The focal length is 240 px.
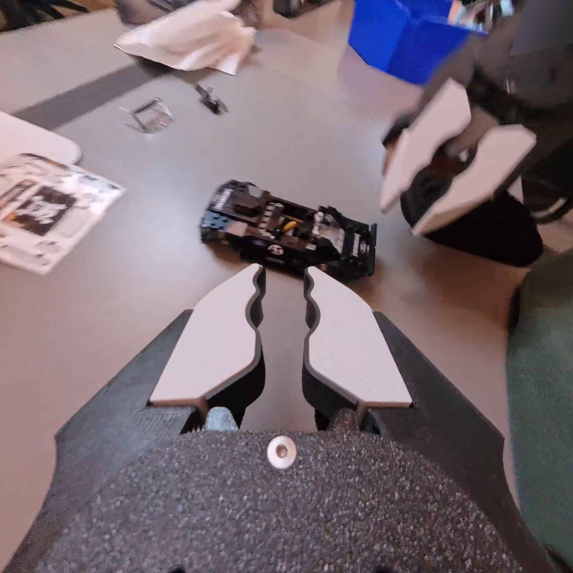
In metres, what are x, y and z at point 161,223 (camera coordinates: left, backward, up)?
(0.120, -0.231, 0.061)

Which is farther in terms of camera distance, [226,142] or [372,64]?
[372,64]

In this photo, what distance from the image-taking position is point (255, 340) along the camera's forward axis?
8.0 centimetres

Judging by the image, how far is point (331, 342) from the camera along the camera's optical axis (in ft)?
0.26

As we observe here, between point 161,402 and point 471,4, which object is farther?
point 471,4

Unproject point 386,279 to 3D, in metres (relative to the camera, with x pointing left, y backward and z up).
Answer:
(-0.105, -0.252, 0.008)

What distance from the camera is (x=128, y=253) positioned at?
21.0cm

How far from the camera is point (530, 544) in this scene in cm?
4.2

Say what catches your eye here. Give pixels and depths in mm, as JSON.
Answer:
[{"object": "grey table", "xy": [139, 310], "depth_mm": 189}, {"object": "black brick-built toy car", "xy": [288, 229], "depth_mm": 232}]

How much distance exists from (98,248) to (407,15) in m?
0.64

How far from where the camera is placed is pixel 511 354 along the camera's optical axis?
0.753 ft

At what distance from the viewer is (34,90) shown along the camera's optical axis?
284 mm

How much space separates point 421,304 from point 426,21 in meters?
0.56

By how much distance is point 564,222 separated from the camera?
5.615 ft

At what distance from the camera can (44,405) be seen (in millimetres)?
150

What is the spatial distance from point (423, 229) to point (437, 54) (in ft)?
1.86

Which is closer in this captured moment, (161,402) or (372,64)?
(161,402)

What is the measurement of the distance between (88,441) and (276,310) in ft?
0.53
